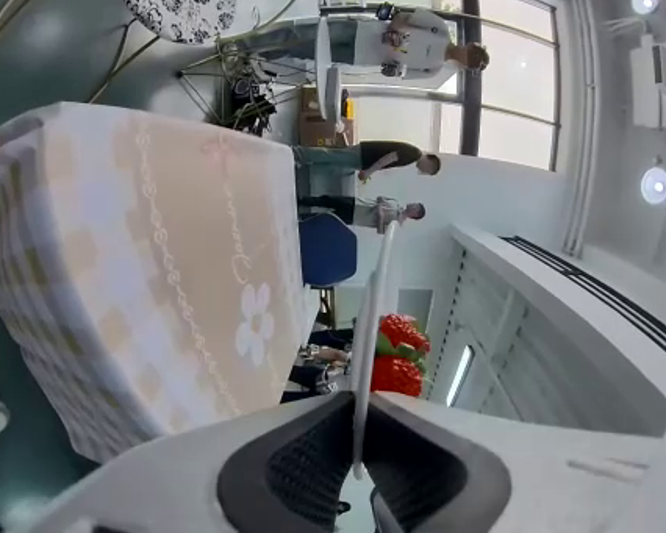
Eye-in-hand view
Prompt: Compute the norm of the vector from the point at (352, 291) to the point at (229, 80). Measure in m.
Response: 3.373 m

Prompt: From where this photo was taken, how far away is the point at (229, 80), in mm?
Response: 1220 mm

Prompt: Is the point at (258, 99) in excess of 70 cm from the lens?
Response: Yes

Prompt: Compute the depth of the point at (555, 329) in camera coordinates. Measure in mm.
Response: 1606 mm

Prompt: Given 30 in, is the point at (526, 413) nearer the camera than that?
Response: No

